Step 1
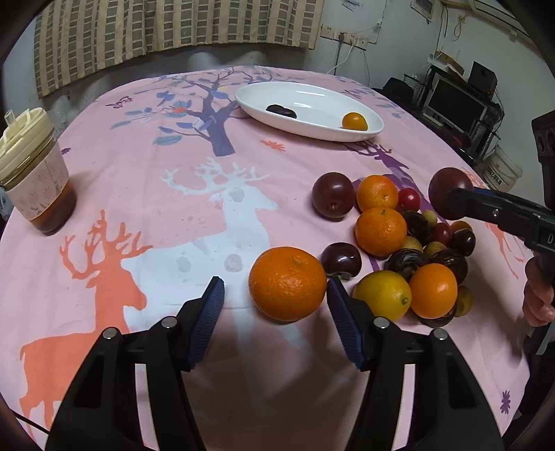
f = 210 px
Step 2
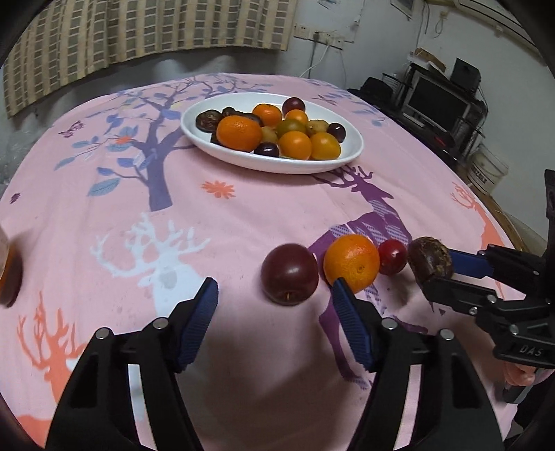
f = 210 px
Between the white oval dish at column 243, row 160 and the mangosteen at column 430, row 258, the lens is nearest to the mangosteen.
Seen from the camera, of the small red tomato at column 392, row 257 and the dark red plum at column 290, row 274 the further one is the small red tomato.
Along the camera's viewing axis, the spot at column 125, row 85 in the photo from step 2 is 24.1 inches out.
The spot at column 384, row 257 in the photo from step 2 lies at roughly 6.2 inches from the camera.
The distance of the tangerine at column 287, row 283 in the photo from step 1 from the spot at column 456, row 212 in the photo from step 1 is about 5.1 inches.
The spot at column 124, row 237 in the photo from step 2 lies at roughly 5.9 inches from the camera.
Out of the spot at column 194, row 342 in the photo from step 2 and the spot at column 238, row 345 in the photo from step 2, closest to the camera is the spot at column 194, row 342 in the photo from step 2.
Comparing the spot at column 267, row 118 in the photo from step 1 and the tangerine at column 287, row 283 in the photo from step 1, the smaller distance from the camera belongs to the tangerine at column 287, row 283 in the photo from step 1.
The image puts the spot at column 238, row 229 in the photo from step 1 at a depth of 6.5 inches.
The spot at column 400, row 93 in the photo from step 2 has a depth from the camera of 42.7 inches.
